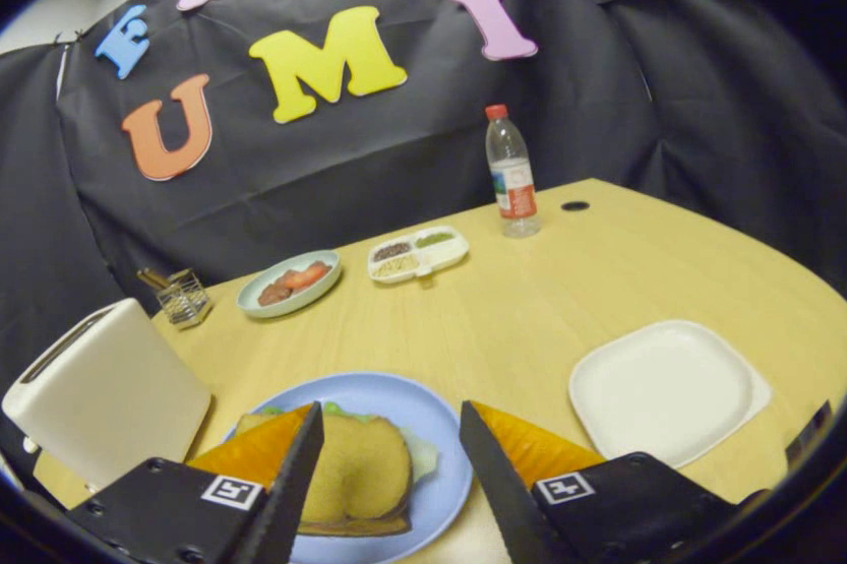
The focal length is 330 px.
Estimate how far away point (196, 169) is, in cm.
74.5
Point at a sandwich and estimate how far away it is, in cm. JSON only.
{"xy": [374, 458], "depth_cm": 16.2}
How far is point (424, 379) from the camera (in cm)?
28.6
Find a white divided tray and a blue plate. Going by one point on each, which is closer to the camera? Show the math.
White divided tray: pixel (424, 260), depth ≈ 51.9 cm
Blue plate: pixel (374, 392), depth ≈ 25.3 cm
Depths: 25.3 < 51.9
Closer to the camera: blue plate
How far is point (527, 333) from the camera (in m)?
0.299
